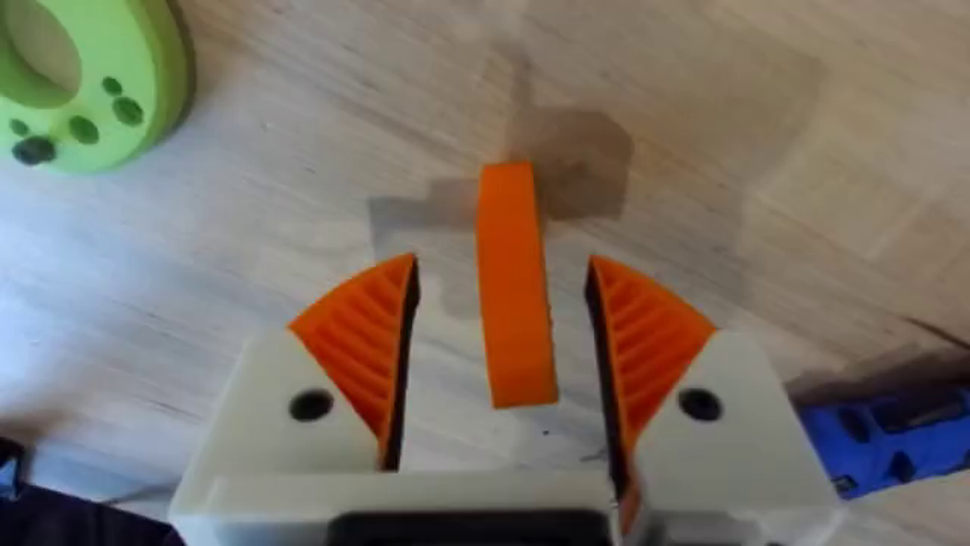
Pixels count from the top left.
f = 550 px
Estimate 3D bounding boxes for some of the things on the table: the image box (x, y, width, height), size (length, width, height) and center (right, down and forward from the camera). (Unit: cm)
1. orange rectangular block: [476, 162, 82, 246]; [3.8, 1.9, 9.0]; [1.0, -0.5, 18.3] cm

